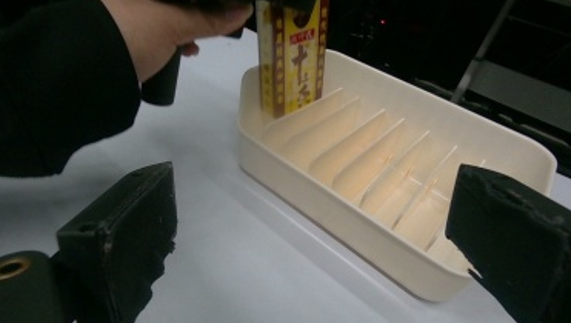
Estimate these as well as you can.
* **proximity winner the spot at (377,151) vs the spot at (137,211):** the spot at (137,211)
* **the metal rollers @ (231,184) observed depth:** not in frame
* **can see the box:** yep
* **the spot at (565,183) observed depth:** 15.9 in
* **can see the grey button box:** nope
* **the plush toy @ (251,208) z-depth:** no plush toy in this image
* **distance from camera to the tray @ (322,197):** 10.2 in
